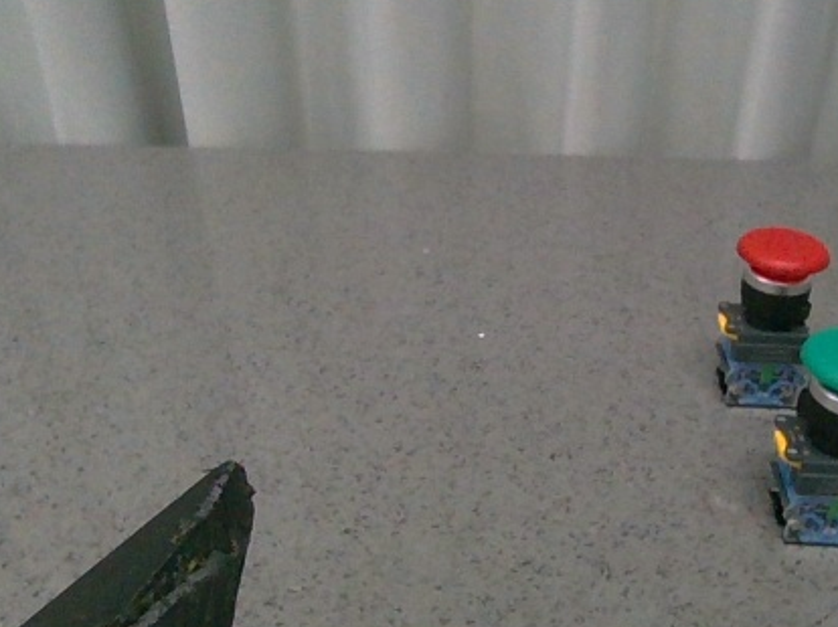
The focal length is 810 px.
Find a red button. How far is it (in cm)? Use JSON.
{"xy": [780, 253], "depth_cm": 33.5}
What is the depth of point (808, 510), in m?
0.281
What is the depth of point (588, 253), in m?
0.499
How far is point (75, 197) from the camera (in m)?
0.562
